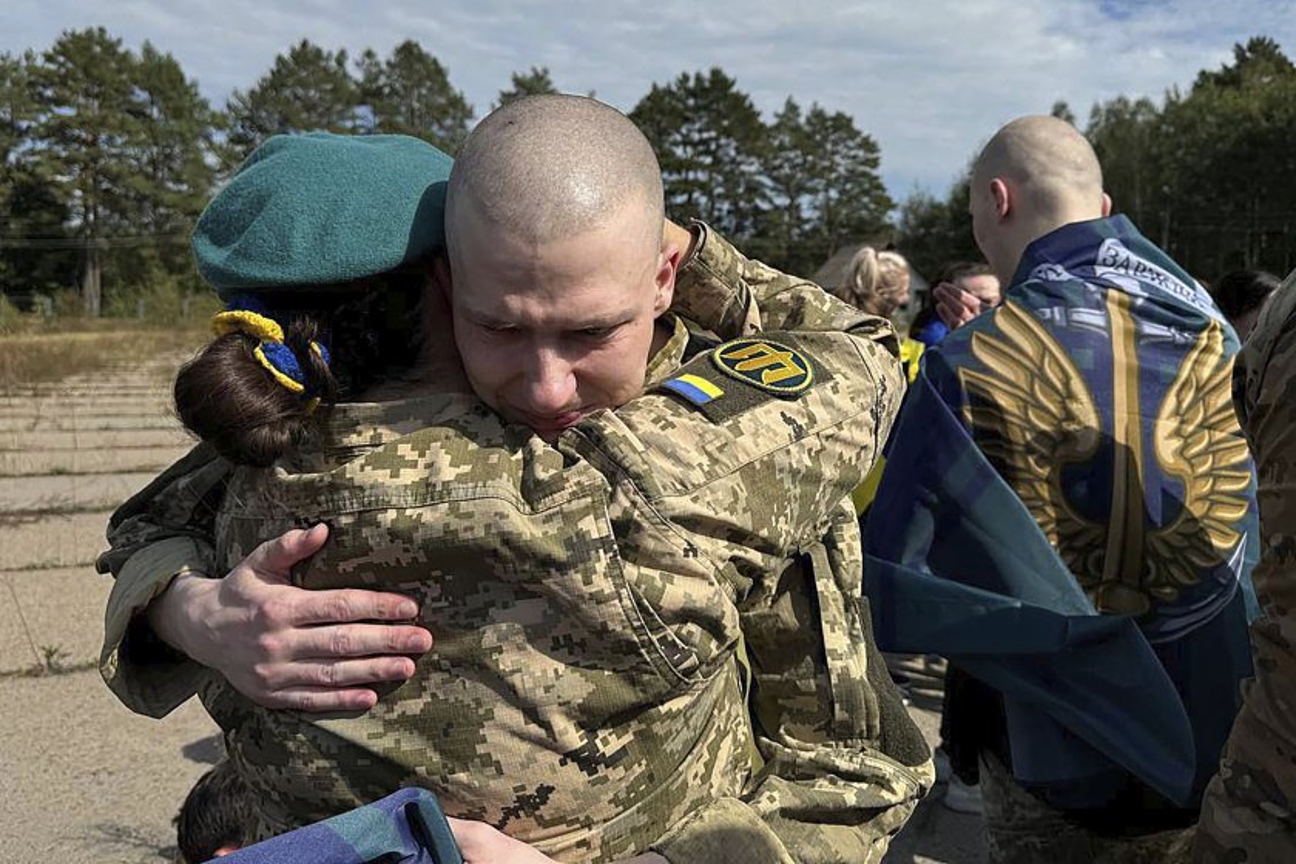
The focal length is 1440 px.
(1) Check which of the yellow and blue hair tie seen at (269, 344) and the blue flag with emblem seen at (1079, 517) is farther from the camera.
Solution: The blue flag with emblem
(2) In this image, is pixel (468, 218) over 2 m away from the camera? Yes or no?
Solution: No
